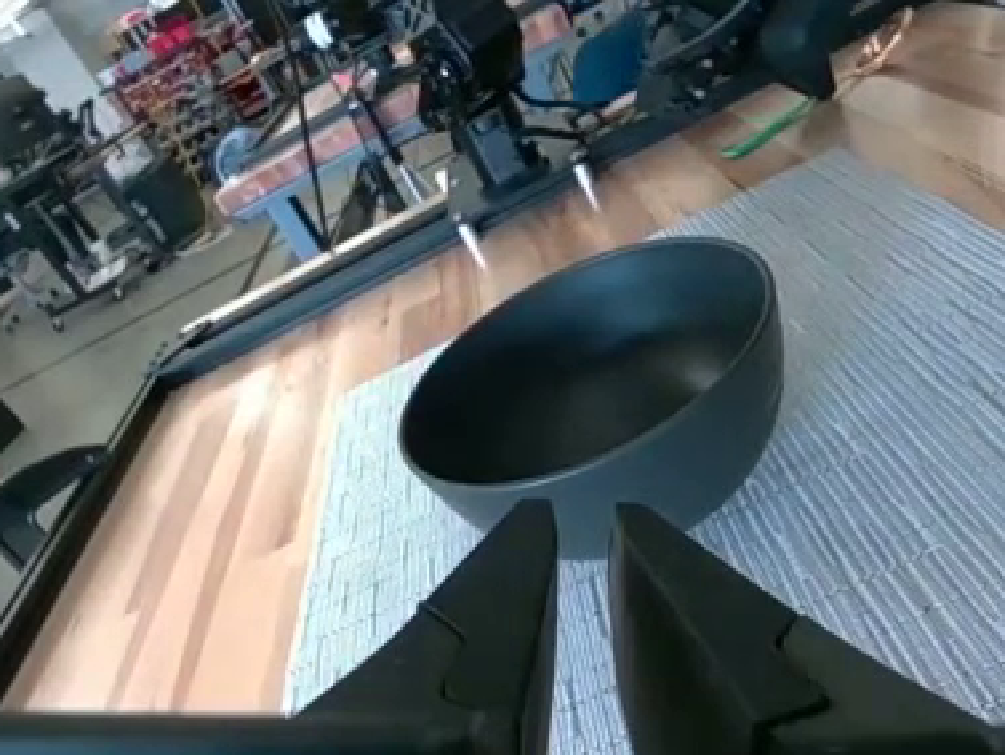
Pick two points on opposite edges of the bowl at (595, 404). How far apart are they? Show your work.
Physical span ≈ 13.8 cm
Edges: (411, 468), (783, 344)
Apparent span = √((783 - 411)² + (468 - 344)²) = 392 px
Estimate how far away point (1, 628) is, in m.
0.516
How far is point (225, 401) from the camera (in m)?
0.704
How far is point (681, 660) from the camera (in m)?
0.076
